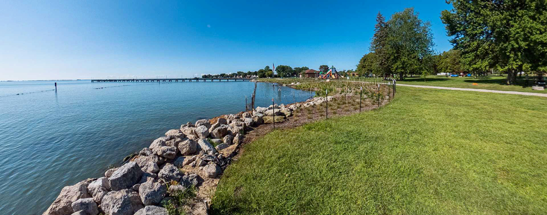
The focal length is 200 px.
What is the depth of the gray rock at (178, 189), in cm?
404.7
